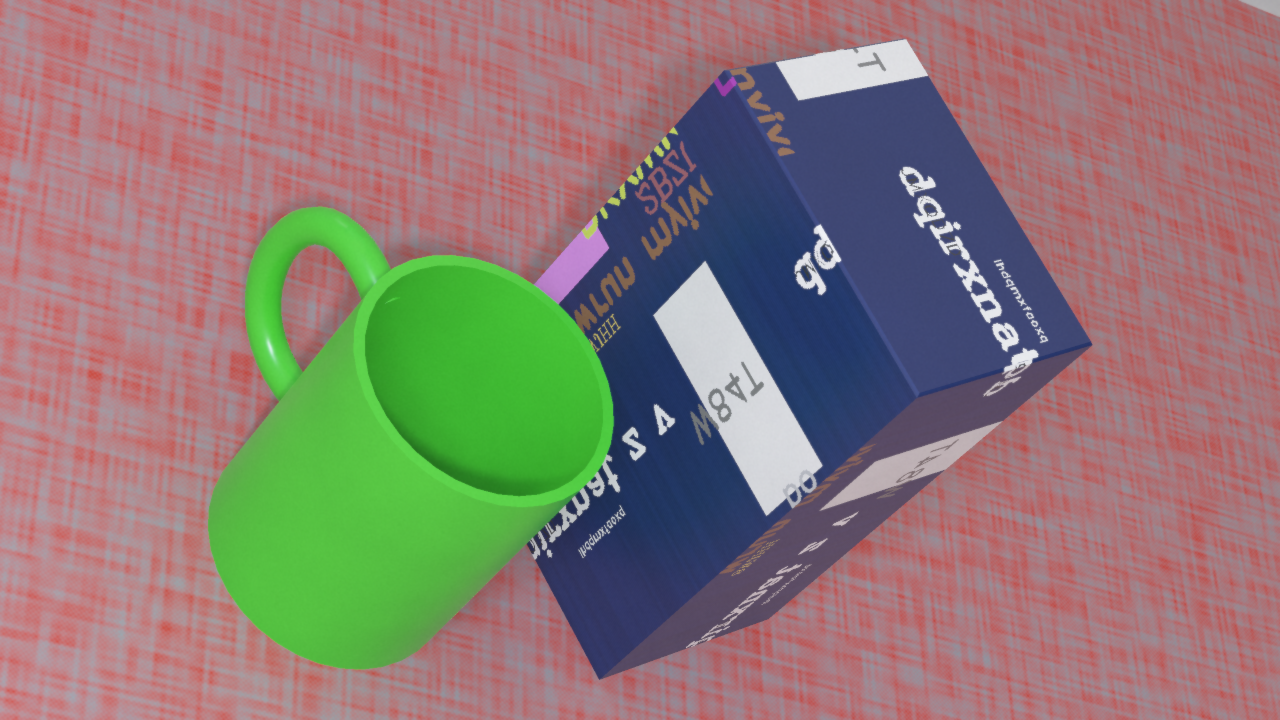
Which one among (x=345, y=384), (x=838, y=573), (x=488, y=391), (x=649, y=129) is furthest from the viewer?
(x=649, y=129)

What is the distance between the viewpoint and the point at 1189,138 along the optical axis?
3.499 feet

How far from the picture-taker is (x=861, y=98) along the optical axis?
0.72m

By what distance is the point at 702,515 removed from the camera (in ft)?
2.44

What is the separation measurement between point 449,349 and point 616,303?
0.05 m

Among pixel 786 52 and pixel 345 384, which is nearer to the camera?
pixel 345 384

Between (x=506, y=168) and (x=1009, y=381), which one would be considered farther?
(x=506, y=168)

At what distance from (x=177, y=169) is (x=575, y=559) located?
0.16 meters

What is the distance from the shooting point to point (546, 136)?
89.1 centimetres

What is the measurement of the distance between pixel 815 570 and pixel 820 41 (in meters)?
0.25

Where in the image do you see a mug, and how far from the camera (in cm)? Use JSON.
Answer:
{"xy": [350, 487], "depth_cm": 69.3}

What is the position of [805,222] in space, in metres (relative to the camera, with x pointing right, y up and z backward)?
(0.040, 0.034, -0.694)

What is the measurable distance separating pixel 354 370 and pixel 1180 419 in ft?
1.28

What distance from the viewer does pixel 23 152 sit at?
2.569 ft

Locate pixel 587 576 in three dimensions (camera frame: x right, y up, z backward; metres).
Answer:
(-0.014, -0.060, -0.783)

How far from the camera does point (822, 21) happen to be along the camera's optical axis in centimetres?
99.2

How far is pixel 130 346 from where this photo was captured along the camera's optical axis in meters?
0.77

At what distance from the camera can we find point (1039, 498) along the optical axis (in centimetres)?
92.0
